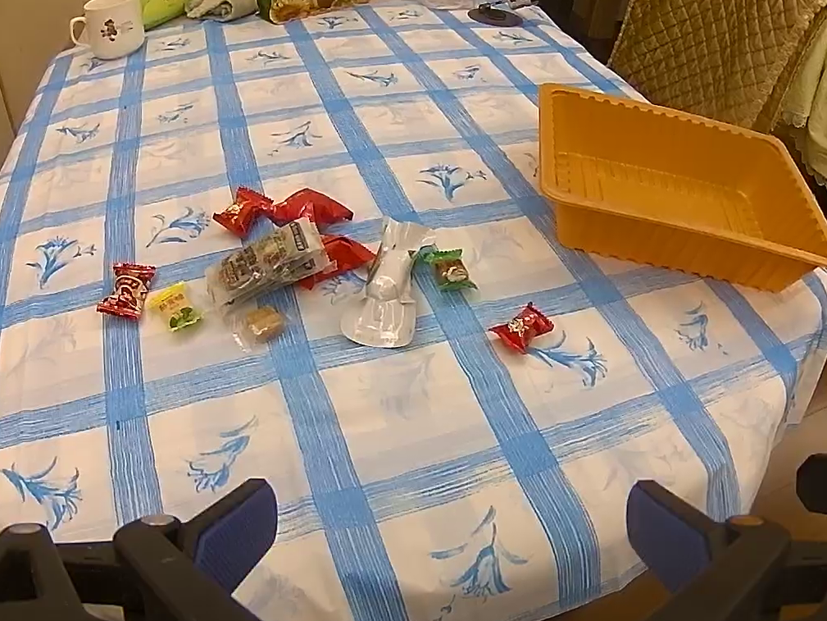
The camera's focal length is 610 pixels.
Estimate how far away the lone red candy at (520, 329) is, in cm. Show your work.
Physical size ≈ 3.5 cm
Edges: (503, 344), (542, 313)
Size in the image = √((542 − 503)² + (344 − 313)²) = 50 px
Depth = focal length × physical size / size in the image = 610 × 3.5 / 50 = 42.7 cm
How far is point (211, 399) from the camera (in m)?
0.368
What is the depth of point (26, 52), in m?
1.220
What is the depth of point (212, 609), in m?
0.066
